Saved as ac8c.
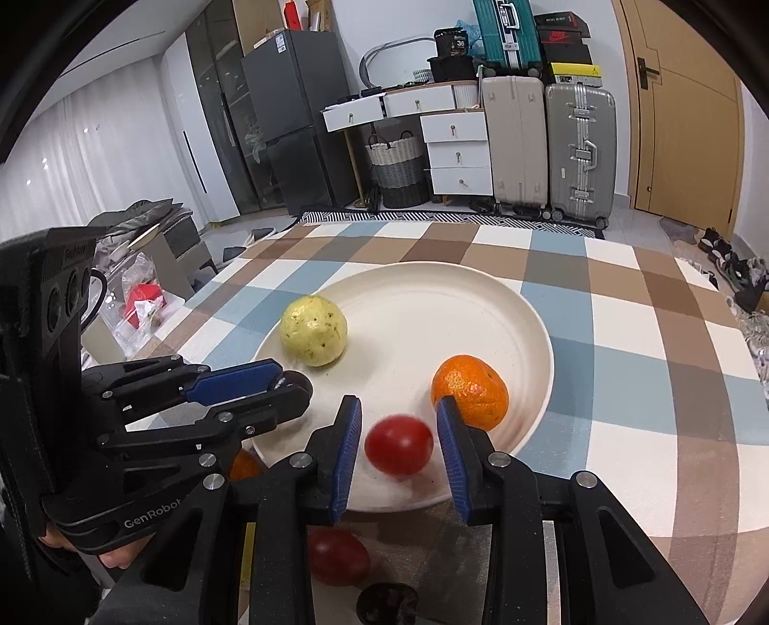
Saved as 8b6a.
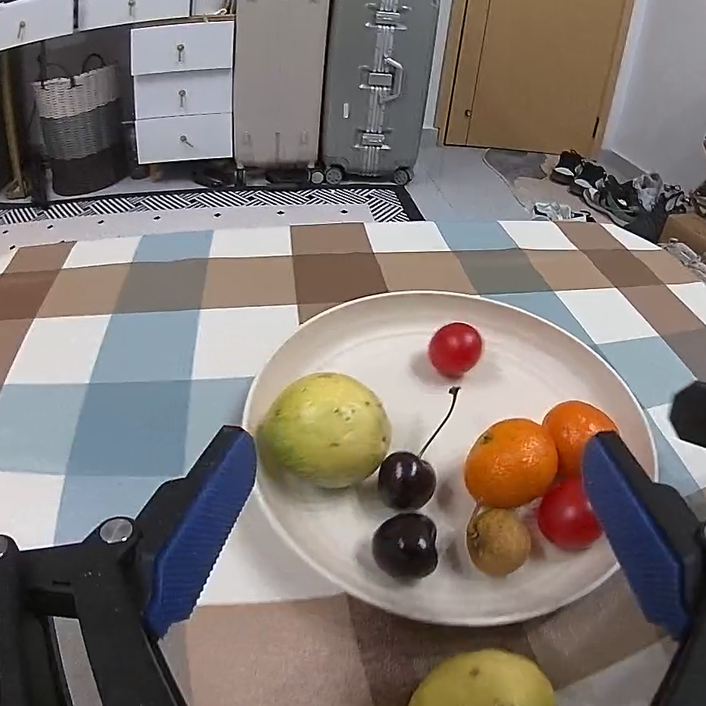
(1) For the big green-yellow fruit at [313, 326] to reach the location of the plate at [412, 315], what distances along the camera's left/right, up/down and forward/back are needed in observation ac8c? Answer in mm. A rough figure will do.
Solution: 73 millimeters right; 10 millimeters up; 52 millimeters forward
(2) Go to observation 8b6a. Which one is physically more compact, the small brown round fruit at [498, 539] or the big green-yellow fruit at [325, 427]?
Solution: the small brown round fruit
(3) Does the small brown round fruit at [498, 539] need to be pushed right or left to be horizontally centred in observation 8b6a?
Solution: left
